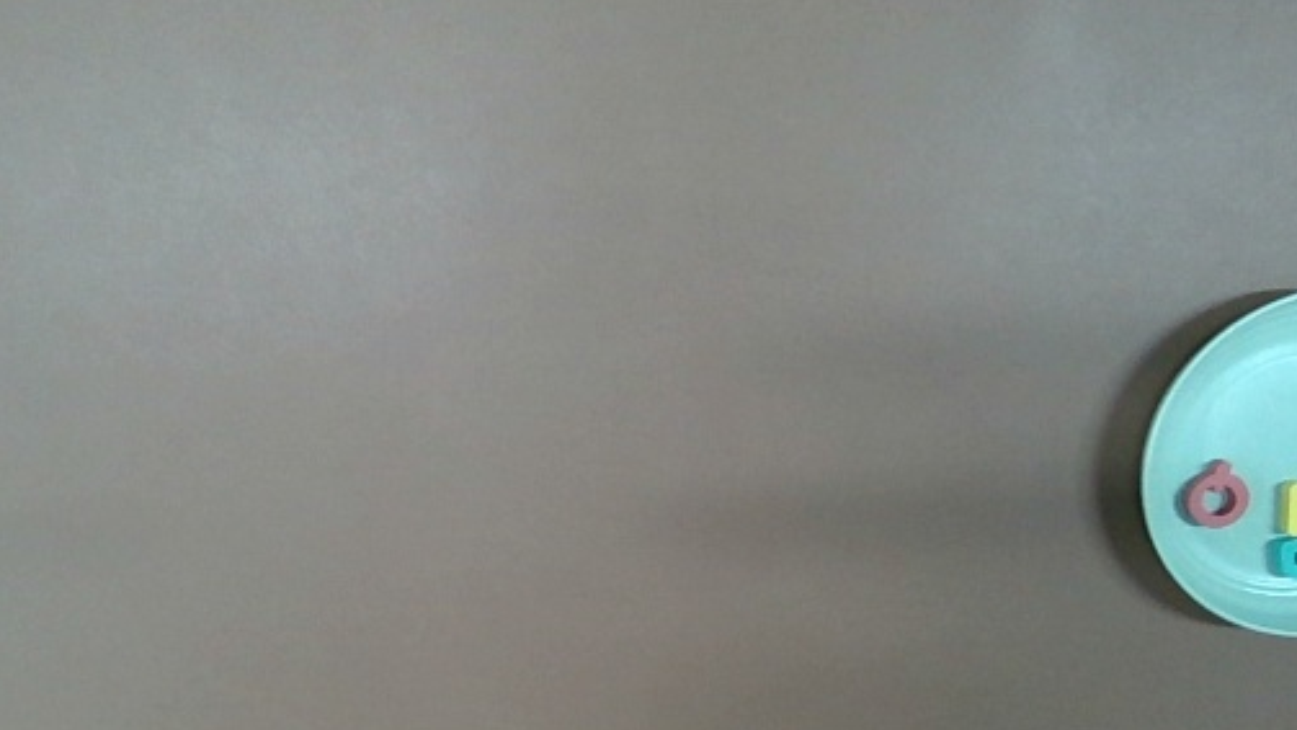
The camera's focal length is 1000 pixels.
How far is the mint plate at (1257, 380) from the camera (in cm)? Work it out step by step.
Physical size ≈ 17.8 cm
Opposite edges: (1248, 315), (1248, 628)
Size in pixels = 628 - 315 = 313 px
Depth = focal length × physical size / size in pixels = 1000 × 17.8 / 313 = 56.9 cm
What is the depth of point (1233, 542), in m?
0.58
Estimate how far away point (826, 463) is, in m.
0.58
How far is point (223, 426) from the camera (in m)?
0.60
